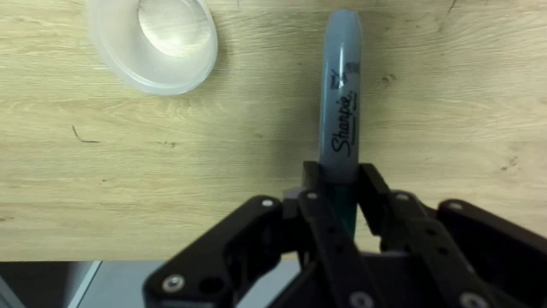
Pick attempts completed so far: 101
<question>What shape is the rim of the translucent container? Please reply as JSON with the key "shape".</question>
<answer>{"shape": "round"}</answer>
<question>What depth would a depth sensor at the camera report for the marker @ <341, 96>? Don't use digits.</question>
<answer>sixteen centimetres</answer>
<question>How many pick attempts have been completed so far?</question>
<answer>101 pick attempts</answer>
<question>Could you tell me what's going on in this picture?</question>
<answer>A black gripper reaches in from the bottom of the view and is closed around a grey-blue Sharpie marker. Below it is a pale wooden surface, with a translucent round container near the top left.</answer>
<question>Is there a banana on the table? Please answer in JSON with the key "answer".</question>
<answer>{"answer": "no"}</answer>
